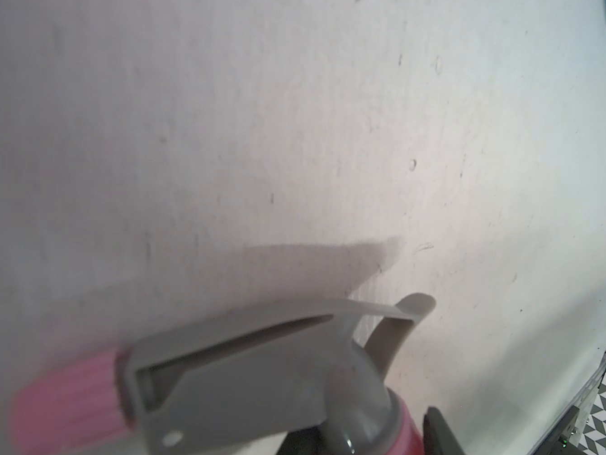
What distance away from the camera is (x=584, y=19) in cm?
13.4

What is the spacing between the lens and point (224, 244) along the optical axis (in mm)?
75

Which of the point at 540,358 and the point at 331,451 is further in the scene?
the point at 540,358

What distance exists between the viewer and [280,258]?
0.083 m

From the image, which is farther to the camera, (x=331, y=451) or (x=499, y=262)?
(x=499, y=262)

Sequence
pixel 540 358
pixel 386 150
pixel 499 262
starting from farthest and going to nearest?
pixel 540 358, pixel 499 262, pixel 386 150

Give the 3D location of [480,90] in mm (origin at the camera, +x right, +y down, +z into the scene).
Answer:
(68, -49, 108)

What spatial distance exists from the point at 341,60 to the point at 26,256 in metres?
0.073

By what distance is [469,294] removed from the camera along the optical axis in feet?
0.484

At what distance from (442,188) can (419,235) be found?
0.019 m

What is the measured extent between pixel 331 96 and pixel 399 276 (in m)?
0.065

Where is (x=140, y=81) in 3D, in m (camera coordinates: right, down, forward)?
(-0.028, -0.024, 0.059)

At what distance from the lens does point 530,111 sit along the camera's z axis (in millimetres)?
132

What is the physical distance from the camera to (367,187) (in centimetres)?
9.1

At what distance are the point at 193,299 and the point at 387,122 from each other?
0.069 metres

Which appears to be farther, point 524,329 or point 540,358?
point 540,358

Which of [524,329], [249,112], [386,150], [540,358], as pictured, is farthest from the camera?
[540,358]

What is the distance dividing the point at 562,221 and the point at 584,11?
127 mm

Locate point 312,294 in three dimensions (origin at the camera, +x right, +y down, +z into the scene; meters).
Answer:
(0.004, 0.019, 0.091)

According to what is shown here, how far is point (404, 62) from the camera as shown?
0.086m

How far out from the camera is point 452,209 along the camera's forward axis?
11.9 centimetres

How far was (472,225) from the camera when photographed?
130mm
